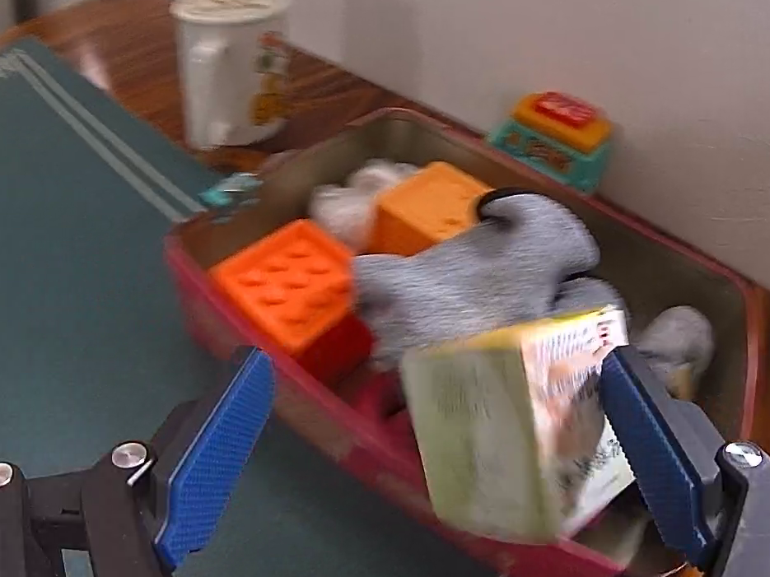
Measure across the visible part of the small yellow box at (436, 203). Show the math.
Real size ≈ 6.5 cm
Edges: (370, 243), (476, 179)
Apparent size = √((476 − 370)² + (243 − 179)²) = 124 px
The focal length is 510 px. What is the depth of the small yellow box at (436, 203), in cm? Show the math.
Distance = focal length × real size ÷ apparent size = 510 × 6.5 ÷ 124 = 26.7 cm
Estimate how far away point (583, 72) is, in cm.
34.5
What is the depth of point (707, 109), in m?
0.302
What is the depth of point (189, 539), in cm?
6.2
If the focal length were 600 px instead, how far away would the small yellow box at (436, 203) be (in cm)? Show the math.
Distance = focal length × real size ÷ apparent size = 600 × 6.5 ÷ 124 = 31.5 cm
